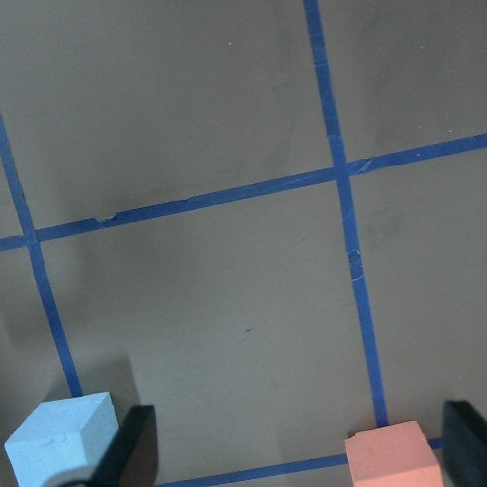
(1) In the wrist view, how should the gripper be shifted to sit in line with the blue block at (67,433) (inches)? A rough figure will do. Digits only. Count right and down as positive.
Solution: [-6, +4]
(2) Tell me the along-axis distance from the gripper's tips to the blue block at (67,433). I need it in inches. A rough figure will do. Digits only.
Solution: 7
